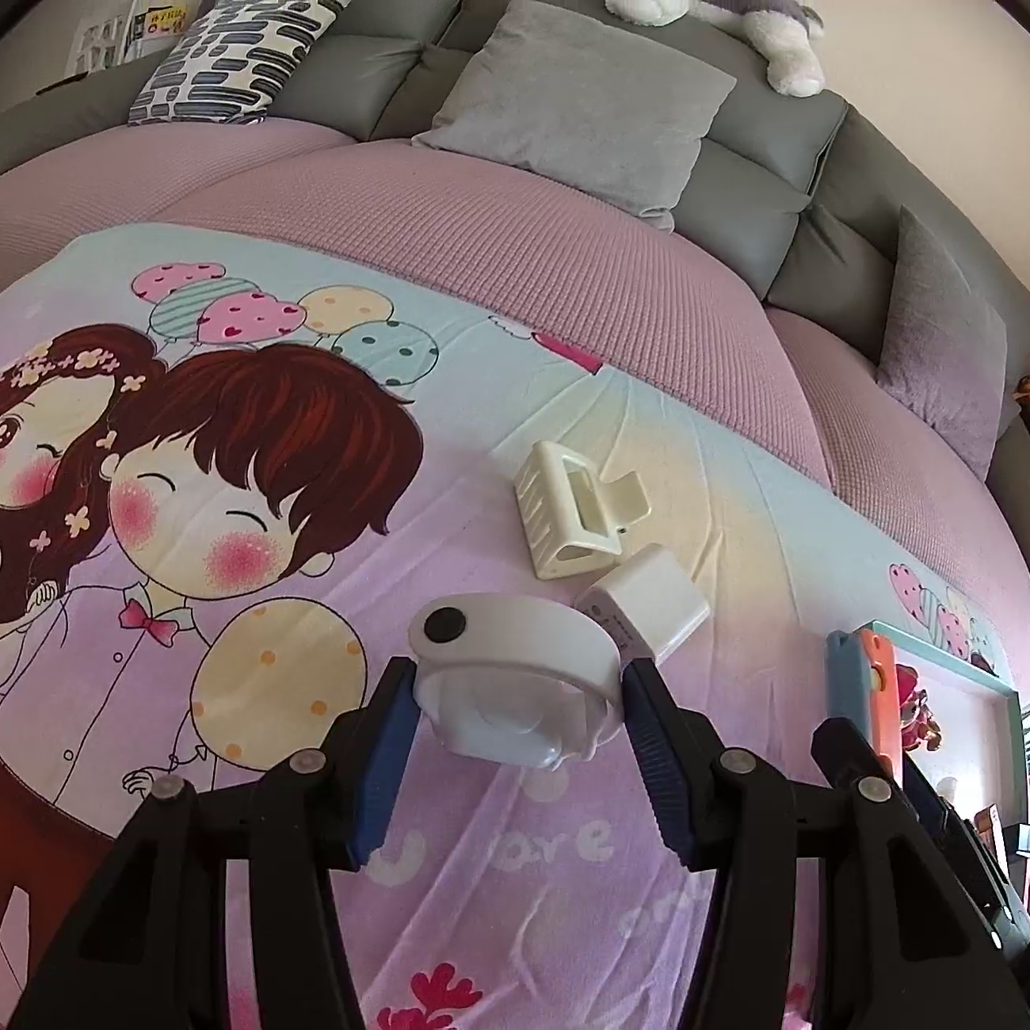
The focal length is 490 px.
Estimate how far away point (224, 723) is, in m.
0.14
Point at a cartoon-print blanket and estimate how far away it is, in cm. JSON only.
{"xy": [186, 484], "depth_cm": 16.6}
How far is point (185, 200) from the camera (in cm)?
32.7
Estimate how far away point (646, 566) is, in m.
0.20
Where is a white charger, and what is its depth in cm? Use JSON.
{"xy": [644, 602], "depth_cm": 18.6}
